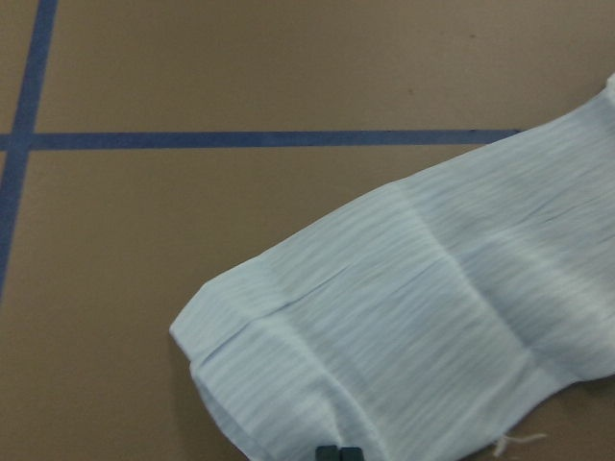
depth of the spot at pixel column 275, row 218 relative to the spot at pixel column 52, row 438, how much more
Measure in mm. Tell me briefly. 51 mm farther.
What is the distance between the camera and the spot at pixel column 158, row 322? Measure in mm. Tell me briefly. The depth is 190 mm.
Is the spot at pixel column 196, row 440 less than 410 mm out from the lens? yes
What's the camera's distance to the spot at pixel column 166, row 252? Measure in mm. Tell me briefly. 203 mm.
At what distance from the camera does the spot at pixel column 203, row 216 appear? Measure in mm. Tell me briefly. Roughly 213 mm.
